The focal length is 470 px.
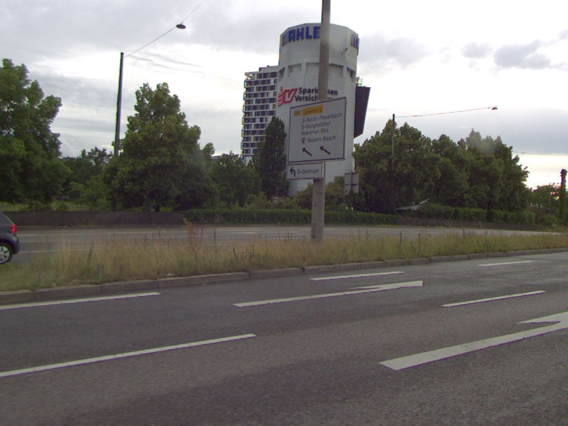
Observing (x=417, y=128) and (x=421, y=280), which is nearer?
(x=421, y=280)

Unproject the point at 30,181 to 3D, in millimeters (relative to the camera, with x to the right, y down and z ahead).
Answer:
(-15293, -1792, 27623)

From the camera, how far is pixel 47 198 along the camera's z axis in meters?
29.2

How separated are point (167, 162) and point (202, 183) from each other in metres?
2.90

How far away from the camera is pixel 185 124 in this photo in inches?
1228

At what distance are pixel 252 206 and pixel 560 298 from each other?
94.6ft

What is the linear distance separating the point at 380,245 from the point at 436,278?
4779 millimetres

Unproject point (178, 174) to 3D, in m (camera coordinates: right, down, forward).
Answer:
(-7.21, -2.50, 31.70)

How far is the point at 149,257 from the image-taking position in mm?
9662

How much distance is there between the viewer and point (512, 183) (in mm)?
74088

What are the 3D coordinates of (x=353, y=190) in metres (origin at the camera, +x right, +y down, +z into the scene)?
(6.45, -2.00, 43.68)

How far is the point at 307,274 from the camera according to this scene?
33.0 ft

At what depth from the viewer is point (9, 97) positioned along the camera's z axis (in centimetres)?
2662

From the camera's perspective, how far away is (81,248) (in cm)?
984

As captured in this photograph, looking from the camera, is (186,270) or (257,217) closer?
(186,270)

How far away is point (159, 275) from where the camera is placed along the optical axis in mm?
8990

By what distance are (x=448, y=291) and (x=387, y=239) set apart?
20.9 feet

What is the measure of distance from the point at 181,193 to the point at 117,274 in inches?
980

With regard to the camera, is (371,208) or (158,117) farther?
(371,208)

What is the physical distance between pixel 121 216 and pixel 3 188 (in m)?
6.86

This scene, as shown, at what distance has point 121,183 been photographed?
30.0 metres

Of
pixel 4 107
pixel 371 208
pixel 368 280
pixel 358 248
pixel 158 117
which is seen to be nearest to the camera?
pixel 368 280

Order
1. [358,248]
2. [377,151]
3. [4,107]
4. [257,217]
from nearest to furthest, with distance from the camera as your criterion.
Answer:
[358,248] < [4,107] < [257,217] < [377,151]
